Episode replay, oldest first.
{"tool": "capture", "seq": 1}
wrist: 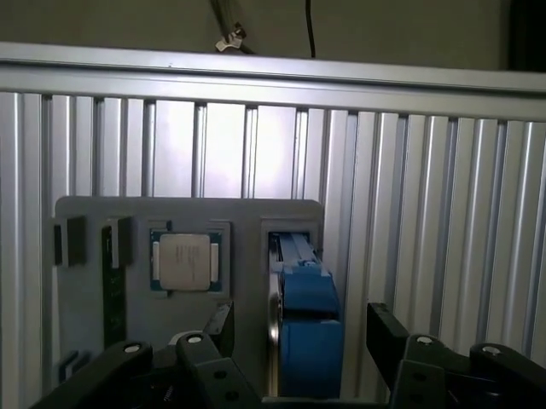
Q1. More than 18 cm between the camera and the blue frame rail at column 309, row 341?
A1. no

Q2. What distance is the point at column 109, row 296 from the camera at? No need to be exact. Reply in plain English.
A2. About 24 cm.

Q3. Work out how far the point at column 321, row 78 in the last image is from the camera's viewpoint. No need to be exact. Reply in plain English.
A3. It's about 26 cm away.

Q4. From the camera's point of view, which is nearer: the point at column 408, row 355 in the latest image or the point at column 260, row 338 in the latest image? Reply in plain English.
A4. Closer: the point at column 408, row 355 in the latest image

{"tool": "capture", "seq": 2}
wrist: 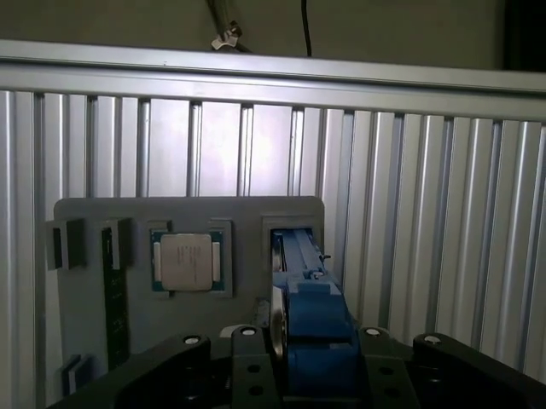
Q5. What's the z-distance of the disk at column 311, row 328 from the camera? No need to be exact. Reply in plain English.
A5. Approximately 11 cm.

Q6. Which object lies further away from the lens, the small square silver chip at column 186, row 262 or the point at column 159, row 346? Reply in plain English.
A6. Probably the small square silver chip at column 186, row 262.

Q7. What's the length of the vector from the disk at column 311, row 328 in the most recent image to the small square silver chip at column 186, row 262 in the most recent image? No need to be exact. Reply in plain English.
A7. 16 cm or so.

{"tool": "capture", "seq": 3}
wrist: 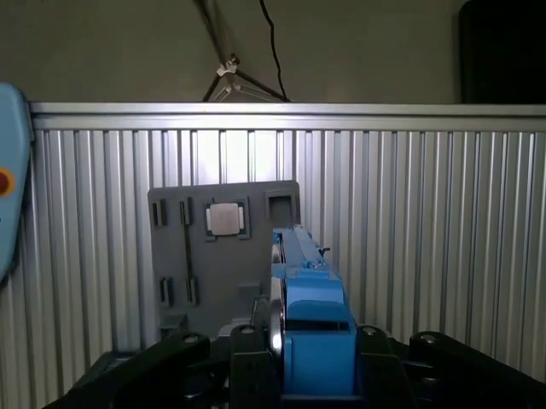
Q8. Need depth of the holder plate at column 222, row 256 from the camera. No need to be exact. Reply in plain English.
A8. Its depth is about 47 cm.

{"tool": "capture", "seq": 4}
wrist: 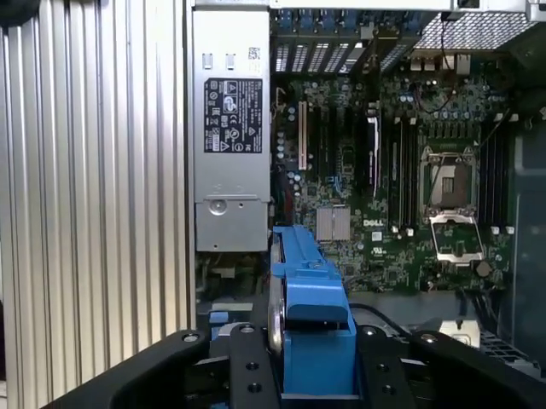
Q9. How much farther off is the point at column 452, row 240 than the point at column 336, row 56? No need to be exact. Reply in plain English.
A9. 7 cm farther.

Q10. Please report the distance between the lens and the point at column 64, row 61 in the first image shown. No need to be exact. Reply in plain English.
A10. Somewhere near 25 cm.

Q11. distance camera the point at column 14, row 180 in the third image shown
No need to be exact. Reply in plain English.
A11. Maybe 43 cm.

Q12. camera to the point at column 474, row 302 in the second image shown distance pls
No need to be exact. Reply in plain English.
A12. Close to 28 cm.

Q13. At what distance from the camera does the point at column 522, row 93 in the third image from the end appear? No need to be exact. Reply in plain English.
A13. 27 cm or so.

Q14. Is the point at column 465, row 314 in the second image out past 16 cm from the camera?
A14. yes

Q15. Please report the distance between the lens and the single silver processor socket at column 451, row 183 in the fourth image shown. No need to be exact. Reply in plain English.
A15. Roughly 44 cm.

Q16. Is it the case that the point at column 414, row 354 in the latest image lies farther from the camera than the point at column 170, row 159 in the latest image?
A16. no

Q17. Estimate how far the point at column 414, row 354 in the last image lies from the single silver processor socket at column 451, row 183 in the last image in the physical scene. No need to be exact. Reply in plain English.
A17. About 39 cm.

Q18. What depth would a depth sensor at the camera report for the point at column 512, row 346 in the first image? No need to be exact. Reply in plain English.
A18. The camera is 28 cm from the point at column 512, row 346 in the first image.

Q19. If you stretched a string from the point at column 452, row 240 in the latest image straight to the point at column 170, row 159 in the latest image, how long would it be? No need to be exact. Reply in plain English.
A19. ~39 cm

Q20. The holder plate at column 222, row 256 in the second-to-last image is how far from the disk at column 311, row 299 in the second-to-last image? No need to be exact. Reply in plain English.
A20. That's roughly 36 cm.

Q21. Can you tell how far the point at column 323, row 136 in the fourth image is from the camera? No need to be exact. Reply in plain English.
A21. Roughly 43 cm.

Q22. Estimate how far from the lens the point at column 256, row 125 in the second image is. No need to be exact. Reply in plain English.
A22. I'd say 26 cm.

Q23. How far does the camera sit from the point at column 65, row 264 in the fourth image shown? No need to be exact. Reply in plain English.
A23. It's roughly 45 cm from the lens.

